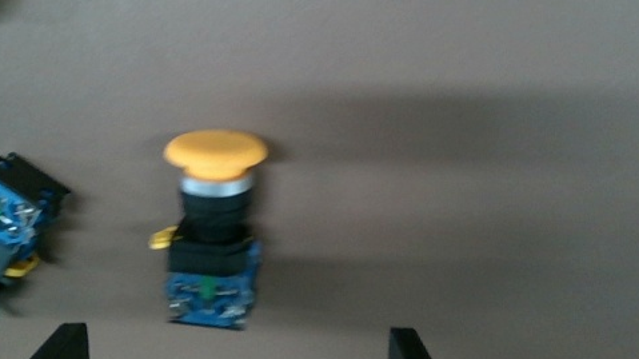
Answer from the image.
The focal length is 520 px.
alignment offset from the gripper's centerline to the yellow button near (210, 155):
Left: 1 cm and up: 5 cm.
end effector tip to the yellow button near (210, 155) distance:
7 cm.
